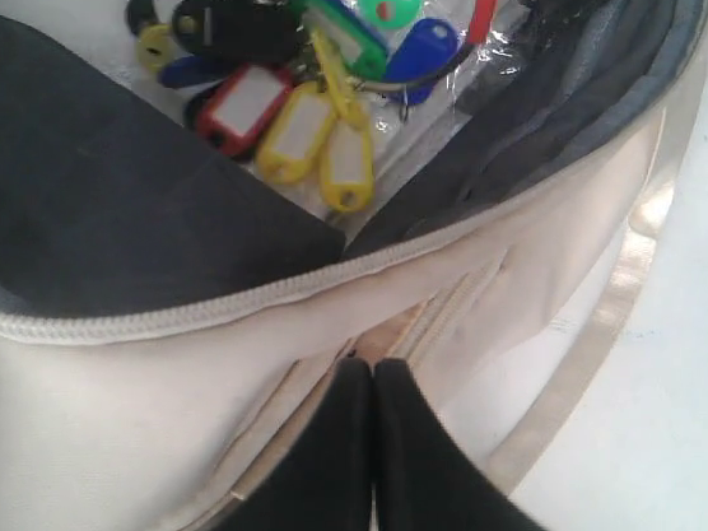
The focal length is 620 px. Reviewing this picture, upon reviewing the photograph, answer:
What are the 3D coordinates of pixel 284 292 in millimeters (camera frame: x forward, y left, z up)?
(126, 14, -5)

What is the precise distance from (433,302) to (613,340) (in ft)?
0.728

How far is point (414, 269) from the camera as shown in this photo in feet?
0.470

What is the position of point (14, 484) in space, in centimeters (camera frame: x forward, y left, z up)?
(11.9, 6.2, -4.0)

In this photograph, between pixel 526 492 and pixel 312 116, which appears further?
pixel 526 492

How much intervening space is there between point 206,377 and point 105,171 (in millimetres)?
70

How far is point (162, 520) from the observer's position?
0.129 metres

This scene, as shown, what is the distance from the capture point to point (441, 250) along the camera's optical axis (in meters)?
0.144

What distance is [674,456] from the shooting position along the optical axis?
33.7cm

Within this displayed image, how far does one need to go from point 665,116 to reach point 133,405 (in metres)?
0.249

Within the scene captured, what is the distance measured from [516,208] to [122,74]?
0.174m

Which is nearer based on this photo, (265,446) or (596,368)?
(265,446)

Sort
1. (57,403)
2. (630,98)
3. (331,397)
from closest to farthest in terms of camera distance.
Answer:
1. (331,397)
2. (57,403)
3. (630,98)

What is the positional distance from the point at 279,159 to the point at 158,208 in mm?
88

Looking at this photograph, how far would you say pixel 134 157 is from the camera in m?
0.169

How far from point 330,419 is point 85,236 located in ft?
0.292

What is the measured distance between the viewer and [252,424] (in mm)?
137

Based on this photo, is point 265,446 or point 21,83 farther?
point 21,83

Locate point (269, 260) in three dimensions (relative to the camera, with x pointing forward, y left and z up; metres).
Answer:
(0.171, 0.023, 0.001)

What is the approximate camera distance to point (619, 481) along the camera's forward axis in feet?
1.073

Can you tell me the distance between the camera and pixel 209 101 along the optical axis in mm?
246

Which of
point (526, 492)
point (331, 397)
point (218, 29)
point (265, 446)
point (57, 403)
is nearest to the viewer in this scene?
point (331, 397)

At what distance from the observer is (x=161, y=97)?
0.826 feet
